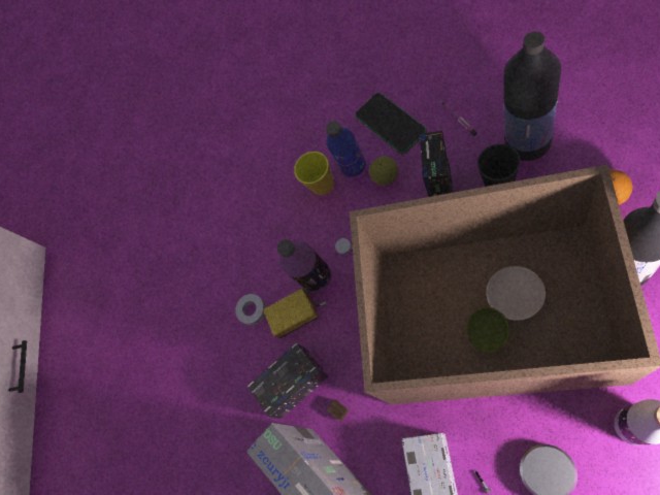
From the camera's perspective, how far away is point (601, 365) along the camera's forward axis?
0.791 metres

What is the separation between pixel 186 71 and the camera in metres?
1.491

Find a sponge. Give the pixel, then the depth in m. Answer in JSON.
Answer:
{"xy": [291, 314], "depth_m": 1.144}

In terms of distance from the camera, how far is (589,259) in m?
1.051

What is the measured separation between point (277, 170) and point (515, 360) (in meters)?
0.646

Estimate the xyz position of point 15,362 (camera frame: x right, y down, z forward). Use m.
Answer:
(-0.702, 0.257, 1.245)

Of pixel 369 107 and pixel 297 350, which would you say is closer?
pixel 297 350

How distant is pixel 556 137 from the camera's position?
1148 millimetres

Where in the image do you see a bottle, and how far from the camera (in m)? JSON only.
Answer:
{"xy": [649, 422], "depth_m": 0.787}

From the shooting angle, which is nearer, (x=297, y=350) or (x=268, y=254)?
(x=297, y=350)

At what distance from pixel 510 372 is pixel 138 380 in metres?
0.795

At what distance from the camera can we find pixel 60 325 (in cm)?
133.6

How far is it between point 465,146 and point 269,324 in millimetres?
542

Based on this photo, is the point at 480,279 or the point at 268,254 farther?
the point at 268,254

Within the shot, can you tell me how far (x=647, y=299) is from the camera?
3.302 ft

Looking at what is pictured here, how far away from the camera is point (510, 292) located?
1.066m

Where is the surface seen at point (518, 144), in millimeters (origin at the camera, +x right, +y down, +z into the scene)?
(355, -194, 1101)

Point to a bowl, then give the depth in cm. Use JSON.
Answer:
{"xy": [516, 292], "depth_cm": 106.4}

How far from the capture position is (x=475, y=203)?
950mm

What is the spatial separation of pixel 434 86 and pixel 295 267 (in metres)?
0.531
